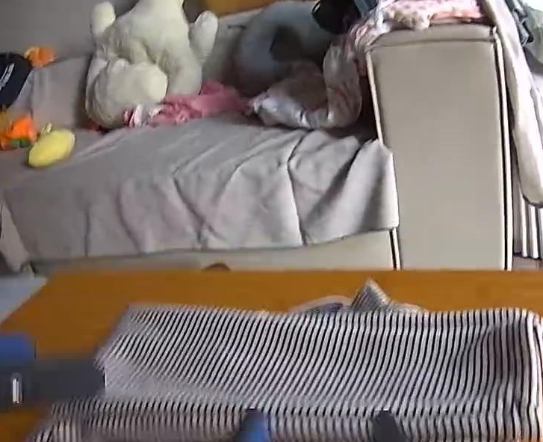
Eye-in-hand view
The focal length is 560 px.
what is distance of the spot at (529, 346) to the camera 10.1 inches.
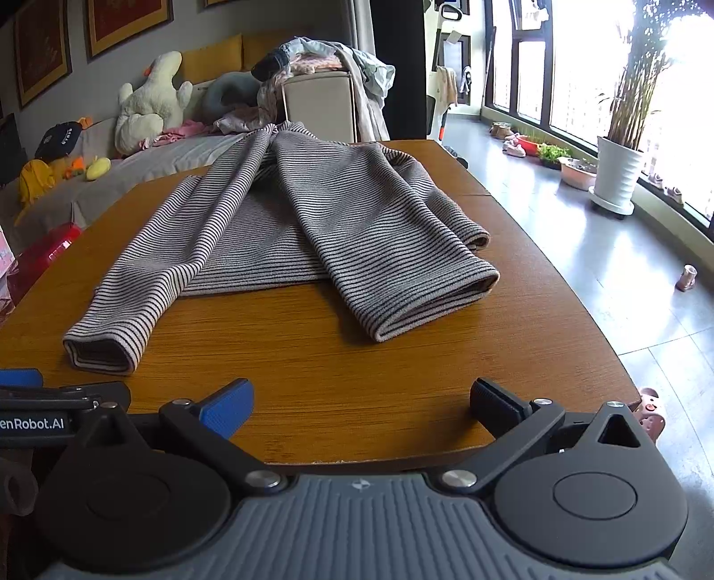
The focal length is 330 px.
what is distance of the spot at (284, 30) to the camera 52.4 inches.
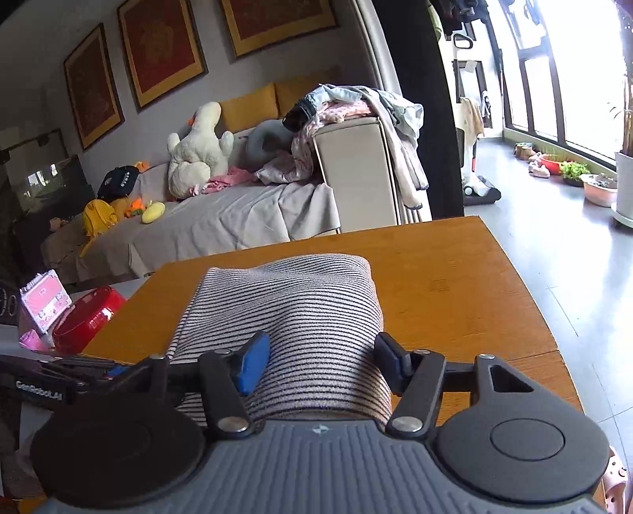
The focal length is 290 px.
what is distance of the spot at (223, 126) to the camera 64.1 inches.
